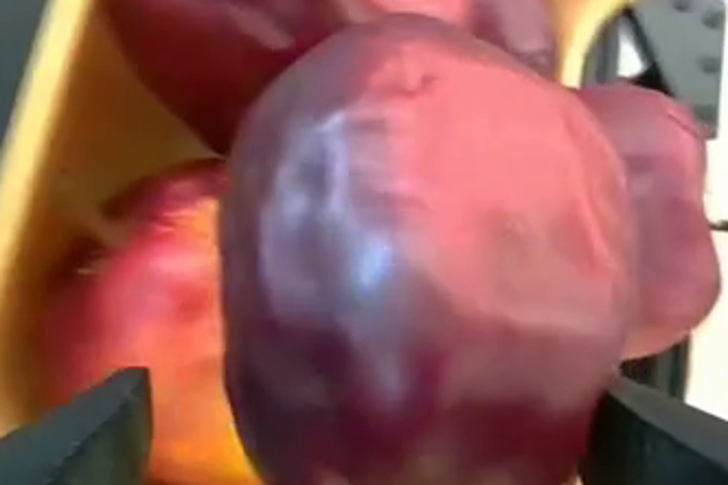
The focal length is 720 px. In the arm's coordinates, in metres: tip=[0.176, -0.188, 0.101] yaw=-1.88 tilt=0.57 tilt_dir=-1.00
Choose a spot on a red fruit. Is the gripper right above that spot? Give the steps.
Red fruit: at (428, 227)
Where the gripper would land: (380, 405)
Error right in the image ≈ -0.006 m, ignoring height (the point only appears right of the landing spot because of the viewpoint)
Error up in the image ≈ 0.023 m
Image right, in the arm's axes = (cos(yaw), sin(yaw)) = (cos(-1.88), sin(-1.88)) = (-0.304, -0.953)
Image up, in the arm's axes = (-sin(yaw), cos(yaw)) = (0.953, -0.304)
Move = error right * image right + error up * image up = -0.006 * (-0.304, -0.953) + 0.023 * (0.953, -0.304) = (0.024, -0.001) m
Target = tip + move = (0.176, -0.188) + (0.024, -0.001) = (0.200, -0.189) m
Distance to move = sqrt(0.024^2 + (-0.001)^2) = 0.024 m
Lined up (within 0.02 m)? 0.024 >= 0.02, so no
